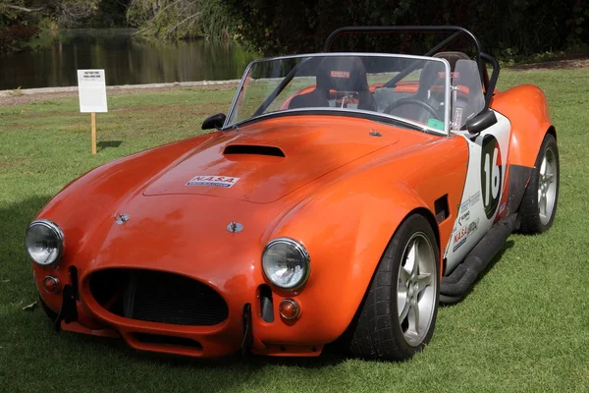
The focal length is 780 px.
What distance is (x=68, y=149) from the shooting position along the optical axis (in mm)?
11133

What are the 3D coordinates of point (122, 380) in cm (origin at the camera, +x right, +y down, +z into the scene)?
(-81, 87, 371)

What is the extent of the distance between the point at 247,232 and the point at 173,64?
106 feet

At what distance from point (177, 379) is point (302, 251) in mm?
907

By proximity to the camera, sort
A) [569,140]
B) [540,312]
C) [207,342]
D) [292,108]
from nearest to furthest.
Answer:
[207,342] < [540,312] < [292,108] < [569,140]

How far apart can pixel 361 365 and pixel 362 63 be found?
2.26m

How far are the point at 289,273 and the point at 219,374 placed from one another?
2.20ft

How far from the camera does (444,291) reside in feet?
14.4

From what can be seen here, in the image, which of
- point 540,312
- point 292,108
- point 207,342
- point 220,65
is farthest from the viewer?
point 220,65

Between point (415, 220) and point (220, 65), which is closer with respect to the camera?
point (415, 220)

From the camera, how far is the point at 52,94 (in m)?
20.1

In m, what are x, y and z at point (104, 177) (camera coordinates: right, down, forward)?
(-1.09, -0.11, 4.48)

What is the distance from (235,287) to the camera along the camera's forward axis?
346 centimetres

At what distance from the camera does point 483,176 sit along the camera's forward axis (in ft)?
16.5

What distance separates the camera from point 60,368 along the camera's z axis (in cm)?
387

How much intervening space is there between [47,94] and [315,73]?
53.2ft

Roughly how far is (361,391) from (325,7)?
24397 millimetres

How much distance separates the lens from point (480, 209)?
5.06m

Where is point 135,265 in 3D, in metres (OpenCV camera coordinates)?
(-0.72, 0.31, 3.57)

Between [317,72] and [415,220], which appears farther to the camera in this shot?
[317,72]

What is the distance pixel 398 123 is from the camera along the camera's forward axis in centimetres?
493

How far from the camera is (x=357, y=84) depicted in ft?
17.0

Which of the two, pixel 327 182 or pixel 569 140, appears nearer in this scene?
pixel 327 182
